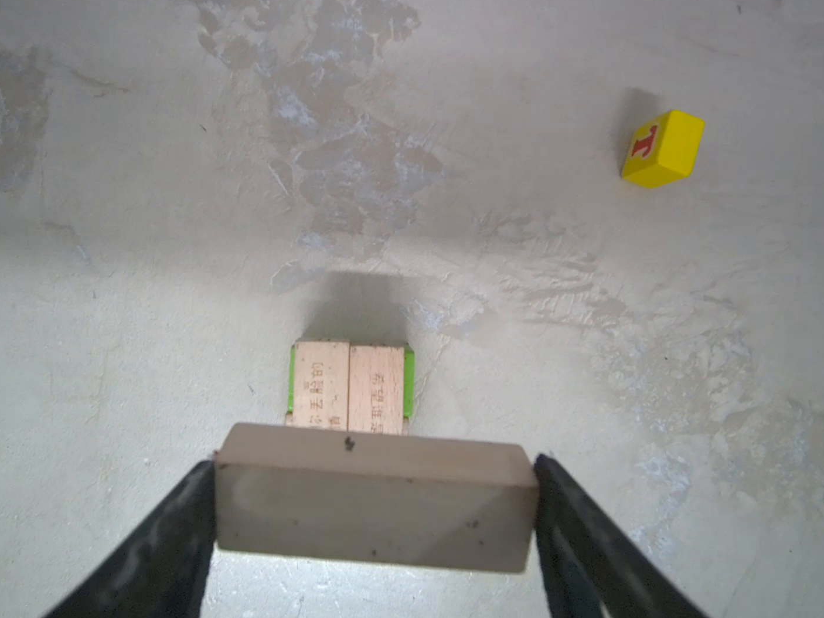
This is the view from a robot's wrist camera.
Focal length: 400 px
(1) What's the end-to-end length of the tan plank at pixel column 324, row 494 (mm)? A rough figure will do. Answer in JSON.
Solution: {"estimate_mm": 73}
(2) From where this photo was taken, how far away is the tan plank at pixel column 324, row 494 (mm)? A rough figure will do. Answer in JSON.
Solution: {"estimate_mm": 90}
